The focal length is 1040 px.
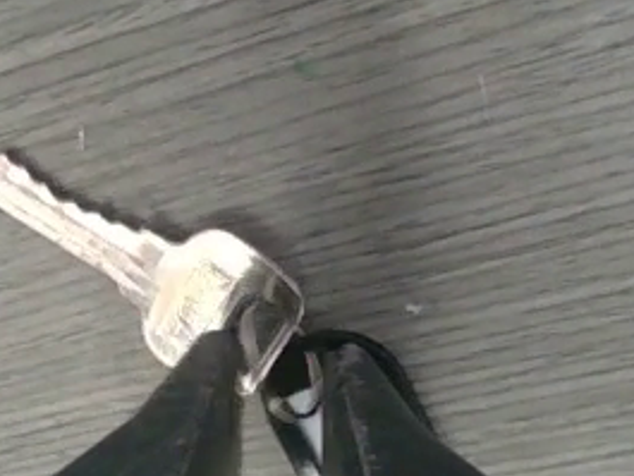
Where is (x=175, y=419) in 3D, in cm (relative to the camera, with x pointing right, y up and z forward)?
(-1.5, -1.9, 11.0)

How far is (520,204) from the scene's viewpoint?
14.0 cm

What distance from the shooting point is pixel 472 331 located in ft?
0.48

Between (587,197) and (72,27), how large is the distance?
0.07 m

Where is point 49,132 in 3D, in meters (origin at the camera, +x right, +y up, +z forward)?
(-0.039, 0.015, 0.149)

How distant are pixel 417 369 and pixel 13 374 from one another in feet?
0.21

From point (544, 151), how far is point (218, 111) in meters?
0.04

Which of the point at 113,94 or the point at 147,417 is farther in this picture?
the point at 113,94

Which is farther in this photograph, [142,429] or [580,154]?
[580,154]

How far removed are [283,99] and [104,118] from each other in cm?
2.6

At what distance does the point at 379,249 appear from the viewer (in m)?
0.15

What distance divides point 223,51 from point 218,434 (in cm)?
5.5

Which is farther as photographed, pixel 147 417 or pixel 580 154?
pixel 580 154

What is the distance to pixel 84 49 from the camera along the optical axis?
14.4 cm

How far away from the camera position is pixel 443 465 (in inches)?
3.82

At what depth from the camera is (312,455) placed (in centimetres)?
15.6

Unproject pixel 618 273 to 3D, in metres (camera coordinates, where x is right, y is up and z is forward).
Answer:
(0.041, -0.005, 0.141)

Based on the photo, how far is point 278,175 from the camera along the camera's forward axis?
0.475 ft

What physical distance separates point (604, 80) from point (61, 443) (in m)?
0.10

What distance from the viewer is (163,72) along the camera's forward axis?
143 mm

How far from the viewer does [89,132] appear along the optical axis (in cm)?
14.8
